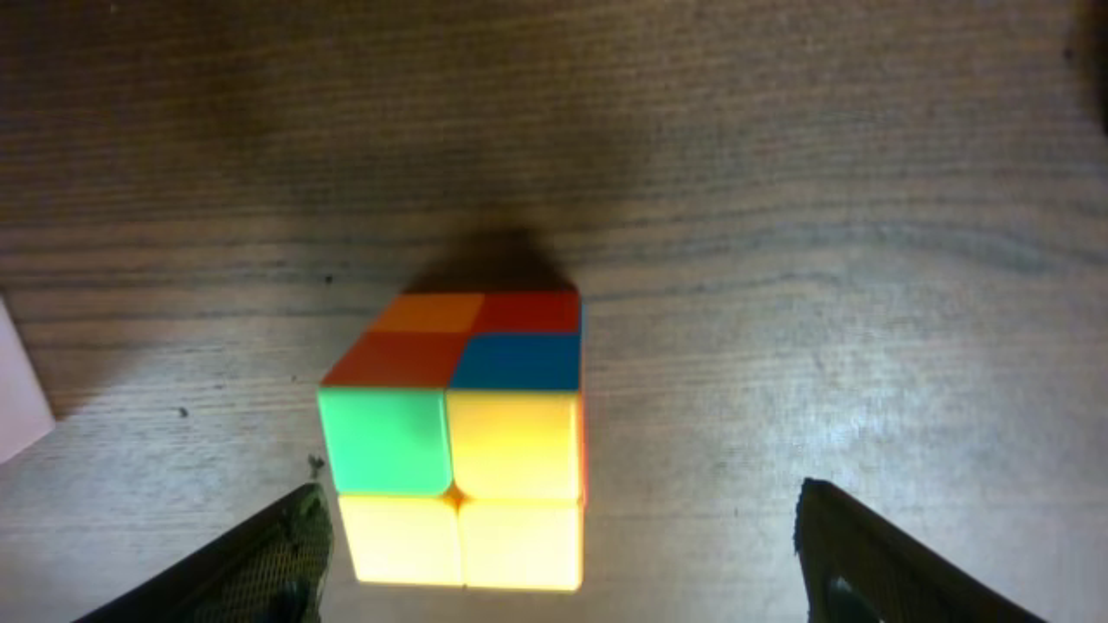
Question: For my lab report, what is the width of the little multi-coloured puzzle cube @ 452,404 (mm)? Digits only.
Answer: 52

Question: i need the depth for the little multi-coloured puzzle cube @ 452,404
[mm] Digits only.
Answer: 107

